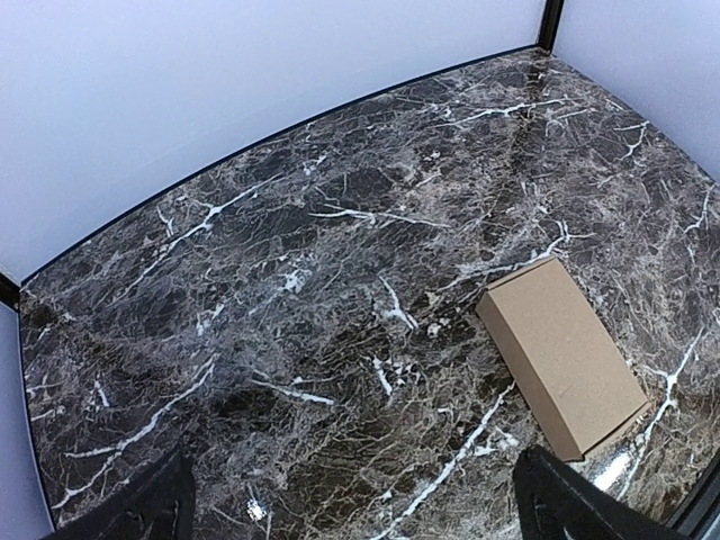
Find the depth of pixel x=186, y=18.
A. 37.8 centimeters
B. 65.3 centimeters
A
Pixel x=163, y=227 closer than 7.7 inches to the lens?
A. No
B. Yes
A
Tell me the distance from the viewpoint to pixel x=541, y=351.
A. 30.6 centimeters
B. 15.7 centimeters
A
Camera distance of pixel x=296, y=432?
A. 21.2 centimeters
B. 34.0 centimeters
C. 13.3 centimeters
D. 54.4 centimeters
B
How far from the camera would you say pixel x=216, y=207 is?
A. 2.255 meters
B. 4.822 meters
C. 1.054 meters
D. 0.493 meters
D
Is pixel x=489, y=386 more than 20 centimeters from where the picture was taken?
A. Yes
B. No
A
